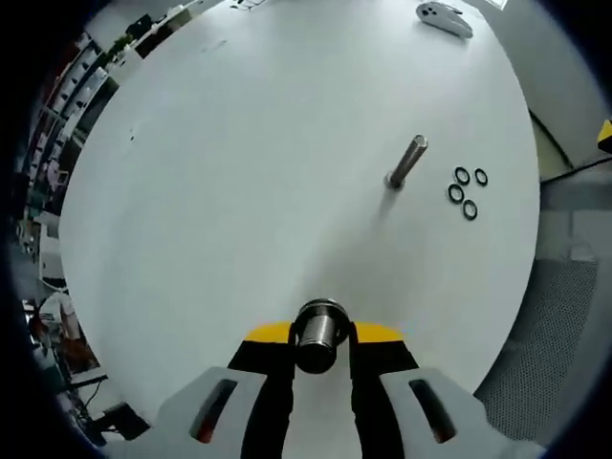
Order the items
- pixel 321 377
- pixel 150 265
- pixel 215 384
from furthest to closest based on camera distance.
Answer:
pixel 150 265, pixel 321 377, pixel 215 384

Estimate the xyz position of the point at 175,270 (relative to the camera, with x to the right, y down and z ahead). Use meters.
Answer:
(-0.144, 0.037, 0.163)

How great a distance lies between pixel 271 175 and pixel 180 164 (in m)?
0.121

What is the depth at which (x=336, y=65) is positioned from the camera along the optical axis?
185 millimetres

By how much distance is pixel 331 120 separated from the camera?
17.1cm

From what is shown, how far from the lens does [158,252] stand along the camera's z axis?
0.168m

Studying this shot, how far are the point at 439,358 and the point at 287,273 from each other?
156 millimetres

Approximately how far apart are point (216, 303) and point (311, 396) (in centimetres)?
11.9

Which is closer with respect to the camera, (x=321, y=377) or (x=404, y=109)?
(x=321, y=377)

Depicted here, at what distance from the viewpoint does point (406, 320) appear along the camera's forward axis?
0.141 metres

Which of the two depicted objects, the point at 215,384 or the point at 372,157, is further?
the point at 372,157

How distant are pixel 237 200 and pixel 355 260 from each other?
112 mm

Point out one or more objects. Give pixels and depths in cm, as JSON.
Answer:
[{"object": "threaded stud", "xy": [407, 160], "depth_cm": 11.5}, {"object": "short metal cylinder", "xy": [319, 331], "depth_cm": 9.2}, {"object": "white table", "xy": [238, 171], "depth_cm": 17.1}]

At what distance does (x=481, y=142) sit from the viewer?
156mm

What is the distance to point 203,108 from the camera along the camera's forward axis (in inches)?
7.56

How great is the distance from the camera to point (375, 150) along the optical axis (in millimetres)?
163

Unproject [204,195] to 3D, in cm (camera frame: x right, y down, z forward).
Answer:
(-11.2, -3.7, 17.1)

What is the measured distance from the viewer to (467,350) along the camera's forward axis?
0.129 m
